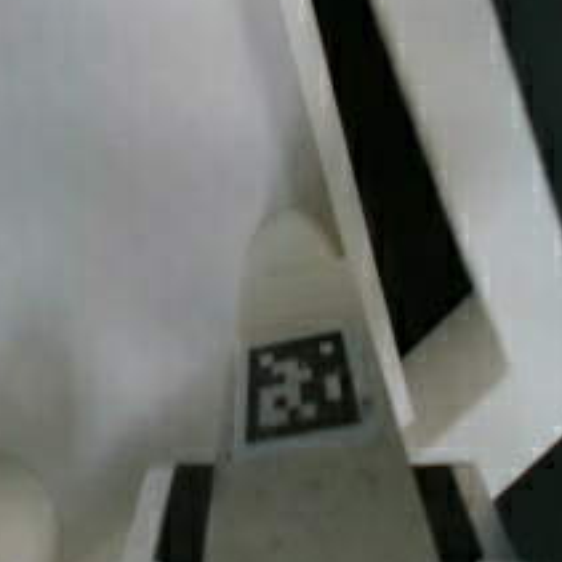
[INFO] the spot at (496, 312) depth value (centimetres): 11.4
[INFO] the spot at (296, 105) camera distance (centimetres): 11.5
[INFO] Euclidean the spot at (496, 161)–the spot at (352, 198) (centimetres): 3.6
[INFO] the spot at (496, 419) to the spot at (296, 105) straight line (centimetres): 7.5
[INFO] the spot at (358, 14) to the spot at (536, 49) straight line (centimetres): 5.3
